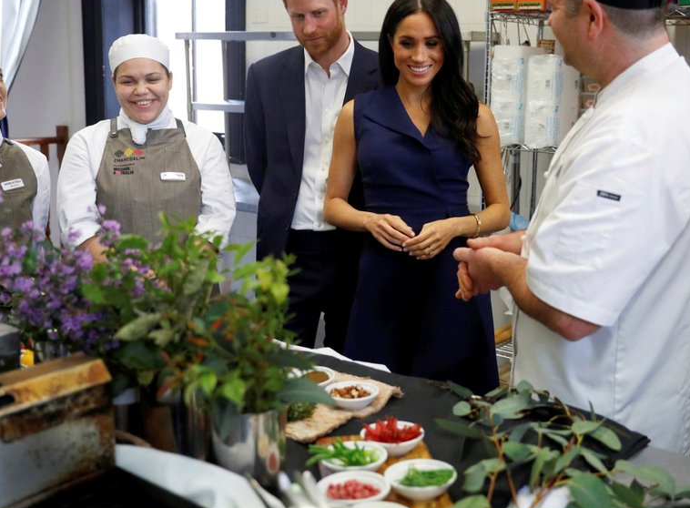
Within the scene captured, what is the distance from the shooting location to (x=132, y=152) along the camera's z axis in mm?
2403

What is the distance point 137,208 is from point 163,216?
135 cm

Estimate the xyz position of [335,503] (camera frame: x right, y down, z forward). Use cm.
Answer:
(-1, 27, 93)

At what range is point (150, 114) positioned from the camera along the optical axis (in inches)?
96.2

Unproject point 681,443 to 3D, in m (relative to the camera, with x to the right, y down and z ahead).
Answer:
(0.63, 0.35, 1.59)

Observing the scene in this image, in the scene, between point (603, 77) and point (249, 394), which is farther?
point (603, 77)

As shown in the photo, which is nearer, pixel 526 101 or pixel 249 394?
pixel 249 394

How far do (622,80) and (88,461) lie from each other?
3.51 feet

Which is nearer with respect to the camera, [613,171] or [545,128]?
[613,171]

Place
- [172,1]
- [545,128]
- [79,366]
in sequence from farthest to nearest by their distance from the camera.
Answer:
[172,1] > [545,128] > [79,366]

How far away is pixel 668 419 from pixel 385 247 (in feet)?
3.21

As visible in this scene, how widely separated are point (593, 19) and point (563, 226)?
1.23 feet

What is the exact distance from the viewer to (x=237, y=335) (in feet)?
3.31

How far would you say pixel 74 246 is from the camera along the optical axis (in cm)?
120

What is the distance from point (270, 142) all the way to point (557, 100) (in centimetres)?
96

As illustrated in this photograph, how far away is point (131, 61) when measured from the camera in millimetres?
2370

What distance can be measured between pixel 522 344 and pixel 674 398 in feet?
0.93

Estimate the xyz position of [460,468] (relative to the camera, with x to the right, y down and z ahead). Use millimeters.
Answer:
(162, 301, 1198)

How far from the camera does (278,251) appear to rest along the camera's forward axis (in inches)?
103

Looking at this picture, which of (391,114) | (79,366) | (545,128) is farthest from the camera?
(545,128)

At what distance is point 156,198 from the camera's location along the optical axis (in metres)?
2.37

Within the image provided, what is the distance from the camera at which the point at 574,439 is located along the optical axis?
1.21 m

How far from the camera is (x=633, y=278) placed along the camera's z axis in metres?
1.38
